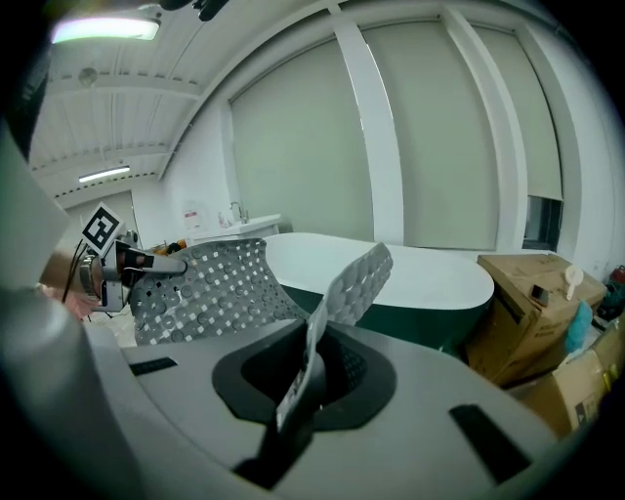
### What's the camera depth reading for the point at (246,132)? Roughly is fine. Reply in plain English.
The camera is 138 cm from the point at (246,132).

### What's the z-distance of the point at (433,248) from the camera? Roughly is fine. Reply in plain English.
It's roughly 96 cm from the lens.

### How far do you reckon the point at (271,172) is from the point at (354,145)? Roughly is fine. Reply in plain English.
Somewhere around 85 cm.

